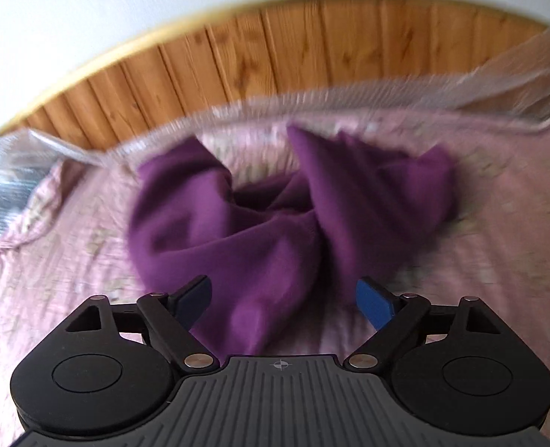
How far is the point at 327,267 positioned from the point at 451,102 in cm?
35.1

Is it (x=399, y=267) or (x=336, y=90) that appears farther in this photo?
(x=336, y=90)

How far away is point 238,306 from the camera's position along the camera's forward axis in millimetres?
214

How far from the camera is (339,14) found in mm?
308

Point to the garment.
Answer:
(263, 228)

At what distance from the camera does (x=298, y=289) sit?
0.700ft

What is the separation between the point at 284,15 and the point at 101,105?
379mm

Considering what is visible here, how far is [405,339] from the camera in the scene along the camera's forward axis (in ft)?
0.215

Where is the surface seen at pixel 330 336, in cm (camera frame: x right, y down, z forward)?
(4.4, 9.1, 20.7)

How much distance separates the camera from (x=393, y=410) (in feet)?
0.135

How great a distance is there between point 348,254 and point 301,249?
0.129 ft

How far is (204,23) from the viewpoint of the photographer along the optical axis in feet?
1.088

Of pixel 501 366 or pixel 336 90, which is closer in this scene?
pixel 501 366

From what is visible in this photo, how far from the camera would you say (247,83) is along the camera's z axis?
40.5 cm

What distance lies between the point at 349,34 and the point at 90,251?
0.498m

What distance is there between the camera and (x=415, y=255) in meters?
0.237

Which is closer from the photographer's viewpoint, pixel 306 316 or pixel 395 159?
pixel 306 316

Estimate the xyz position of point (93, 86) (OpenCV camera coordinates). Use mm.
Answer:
(-349, -261, 399)
